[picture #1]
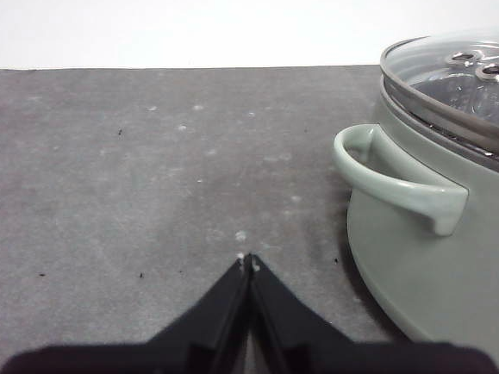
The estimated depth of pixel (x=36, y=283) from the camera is twenty-eight centimetres.
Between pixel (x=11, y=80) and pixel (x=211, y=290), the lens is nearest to pixel (x=211, y=290).
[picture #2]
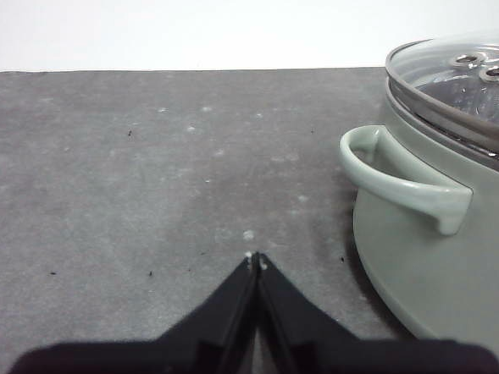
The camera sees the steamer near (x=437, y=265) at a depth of nineteen centimetres.
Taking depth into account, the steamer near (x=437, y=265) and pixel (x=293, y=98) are forty-six centimetres apart.
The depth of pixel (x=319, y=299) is twenty-seven centimetres.
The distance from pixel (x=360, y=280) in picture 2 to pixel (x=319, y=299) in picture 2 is four centimetres.
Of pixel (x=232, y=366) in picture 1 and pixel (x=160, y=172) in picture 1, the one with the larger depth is pixel (x=160, y=172) in picture 1.
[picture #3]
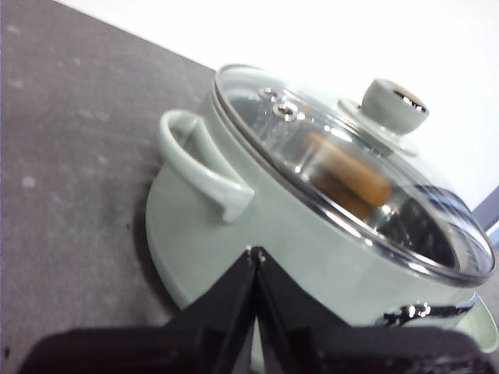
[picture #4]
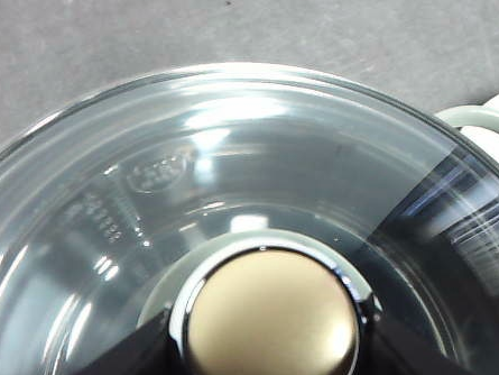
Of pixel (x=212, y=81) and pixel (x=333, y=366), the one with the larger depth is pixel (x=212, y=81).
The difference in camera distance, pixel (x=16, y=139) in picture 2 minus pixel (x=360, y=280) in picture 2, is twenty centimetres.
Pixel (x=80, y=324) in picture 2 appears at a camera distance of twenty-five centimetres.
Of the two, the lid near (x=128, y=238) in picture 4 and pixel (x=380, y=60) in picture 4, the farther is pixel (x=380, y=60) in picture 4.
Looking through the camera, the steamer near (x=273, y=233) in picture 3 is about eighteen centimetres away.
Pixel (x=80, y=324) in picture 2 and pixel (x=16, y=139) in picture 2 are thirty-three centimetres apart.
